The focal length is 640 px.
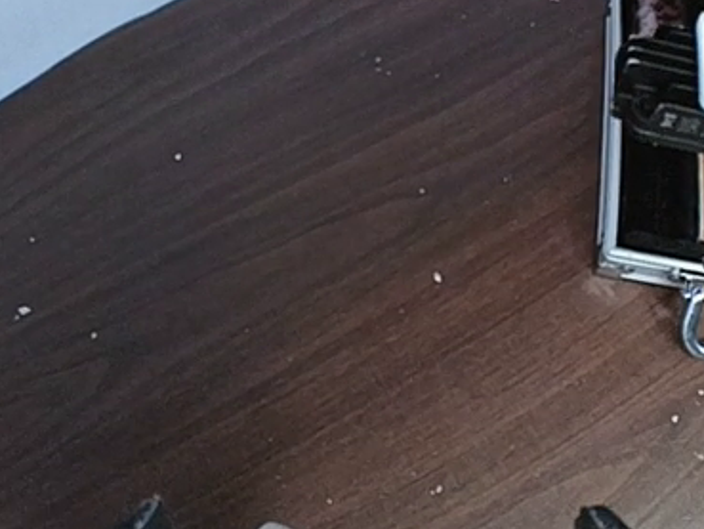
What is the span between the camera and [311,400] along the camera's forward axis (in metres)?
0.332

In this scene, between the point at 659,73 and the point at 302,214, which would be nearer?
the point at 659,73

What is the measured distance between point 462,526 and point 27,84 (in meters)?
0.422

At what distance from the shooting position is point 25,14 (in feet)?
1.302

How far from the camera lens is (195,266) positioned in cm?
36.5

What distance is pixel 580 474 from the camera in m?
0.303

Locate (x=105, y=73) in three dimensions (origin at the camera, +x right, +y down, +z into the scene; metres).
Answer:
(-0.179, -0.135, 0.427)

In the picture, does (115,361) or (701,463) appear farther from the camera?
(115,361)

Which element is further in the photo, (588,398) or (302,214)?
(302,214)

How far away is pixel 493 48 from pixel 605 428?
24.9 centimetres

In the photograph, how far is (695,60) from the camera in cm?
17.1

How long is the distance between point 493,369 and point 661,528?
0.125m

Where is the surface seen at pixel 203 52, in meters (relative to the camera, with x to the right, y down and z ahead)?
(-0.105, -0.146, 0.423)

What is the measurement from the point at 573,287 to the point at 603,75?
150 millimetres

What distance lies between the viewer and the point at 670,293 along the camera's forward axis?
1.085 ft

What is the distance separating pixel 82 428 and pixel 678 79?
33.5 cm

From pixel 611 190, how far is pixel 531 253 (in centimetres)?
5.7

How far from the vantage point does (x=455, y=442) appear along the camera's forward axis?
12.47 inches

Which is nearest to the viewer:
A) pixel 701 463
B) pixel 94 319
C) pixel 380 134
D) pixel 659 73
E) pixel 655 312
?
pixel 659 73

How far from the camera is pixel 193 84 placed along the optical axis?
16.29 inches

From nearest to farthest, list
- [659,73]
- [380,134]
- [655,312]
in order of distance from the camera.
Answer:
1. [659,73]
2. [655,312]
3. [380,134]

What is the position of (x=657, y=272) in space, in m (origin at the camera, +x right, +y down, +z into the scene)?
(0.163, 0.006, 0.319)

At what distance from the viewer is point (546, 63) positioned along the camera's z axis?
0.392 m
